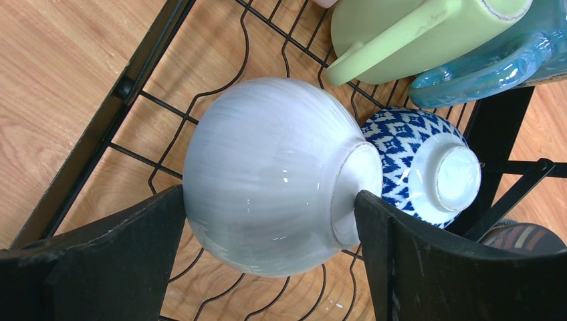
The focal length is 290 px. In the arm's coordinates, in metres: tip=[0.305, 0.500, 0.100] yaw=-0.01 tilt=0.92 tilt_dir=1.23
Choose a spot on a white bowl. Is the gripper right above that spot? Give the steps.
White bowl: at (282, 160)
Going straight down, the gripper lands at: (269, 193)
Error right in the image ≈ -0.004 m
Error up in the image ≈ 0.018 m
Image right, in the arm's axes = (cos(yaw), sin(yaw)) = (cos(-0.01), sin(-0.01)) = (1.000, -0.010)
Image up, in the arm's axes = (-sin(yaw), cos(yaw)) = (0.010, 1.000)
Move = error right × image right + error up × image up = -0.004 × (1.000, -0.010) + 0.018 × (0.010, 1.000) = (-0.004, 0.018) m
Target = tip + move = (0.305, 0.500) + (-0.004, 0.018) = (0.301, 0.518) m
Length of the move = √((-0.004)² + 0.018²) = 0.018 m
Lined up (within 0.02 m)? 0.018 < 0.02, so yes
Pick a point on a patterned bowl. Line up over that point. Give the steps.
Patterned bowl: at (430, 162)
Going straight down, the gripper lands at: (269, 193)
Error right in the image ≈ 0.125 m
Error up in the image ≈ 0.013 m
Image right, in the arm's axes = (cos(yaw), sin(yaw)) = (cos(-0.01), sin(-0.01)) = (1.000, -0.010)
Image up, in the arm's axes = (-sin(yaw), cos(yaw)) = (0.010, 1.000)
Move = error right × image right + error up × image up = 0.125 × (1.000, -0.010) + 0.013 × (0.010, 1.000) = (0.125, 0.012) m
Target = tip + move = (0.305, 0.500) + (0.125, 0.012) = (0.430, 0.512) m
Length of the move = √(0.125² + 0.012²) = 0.126 m
Lined up before moving (within 0.02 m)? 0.126 ≥ 0.02, so no
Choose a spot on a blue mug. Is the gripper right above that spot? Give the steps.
Blue mug: at (520, 60)
Going straight down, the gripper lands at: (269, 193)
Error right in the image ≈ 0.146 m
Error up in the image ≈ 0.074 m
Image right, in the arm's axes = (cos(yaw), sin(yaw)) = (cos(-0.01), sin(-0.01)) = (1.000, -0.010)
Image up, in the arm's axes = (-sin(yaw), cos(yaw)) = (0.010, 1.000)
Move = error right × image right + error up × image up = 0.146 × (1.000, -0.010) + 0.074 × (0.010, 1.000) = (0.147, 0.073) m
Target = tip + move = (0.305, 0.500) + (0.147, 0.073) = (0.452, 0.573) m
Length of the move = √(0.147² + 0.073²) = 0.164 m
Lined up (within 0.02 m)? 0.164 ≥ 0.02, so no
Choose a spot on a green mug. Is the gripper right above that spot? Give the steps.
Green mug: at (396, 37)
Going straight down, the gripper lands at: (269, 193)
Error right in the image ≈ 0.070 m
Error up in the image ≈ 0.084 m
Image right, in the arm's axes = (cos(yaw), sin(yaw)) = (cos(-0.01), sin(-0.01)) = (1.000, -0.010)
Image up, in the arm's axes = (-sin(yaw), cos(yaw)) = (0.010, 1.000)
Move = error right × image right + error up × image up = 0.070 × (1.000, -0.010) + 0.084 × (0.010, 1.000) = (0.071, 0.083) m
Target = tip + move = (0.305, 0.500) + (0.071, 0.083) = (0.376, 0.583) m
Length of the move = √(0.071² + 0.083²) = 0.109 m
Lined up (within 0.02 m)? 0.109 ≥ 0.02, so no
